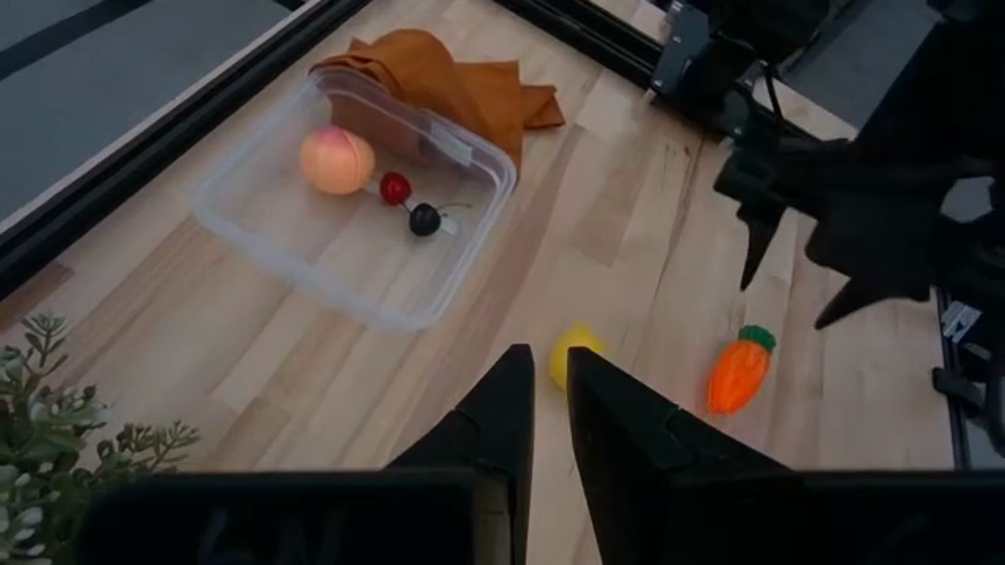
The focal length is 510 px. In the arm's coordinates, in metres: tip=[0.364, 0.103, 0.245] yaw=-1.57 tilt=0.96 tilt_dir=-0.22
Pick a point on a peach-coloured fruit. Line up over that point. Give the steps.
Peach-coloured fruit: pixel (339, 160)
Spot straight below the gripper: (400, 531)
Error right in the picture: about -0.079 m
Error up in the picture: about 0.232 m
Picture right, in the arm's axes = (cos(yaw), sin(yaw)) = (cos(-1.57), sin(-1.57)) = (0.001, -1.000)
Picture up, in the arm's axes = (-sin(yaw), cos(yaw)) = (1.000, 0.001)
Move = error right * picture right + error up * picture up = -0.079 * (0.001, -1.000) + 0.232 * (1.000, 0.001) = (0.232, 0.079) m
New position = tip + move = (0.364, 0.103) + (0.232, 0.079) = (0.596, 0.182) m
Length of the move = sqrt(0.232^2 + 0.079^2) = 0.245 m
Lined up already (within 0.02 m)? 0.245 >= 0.02, so no
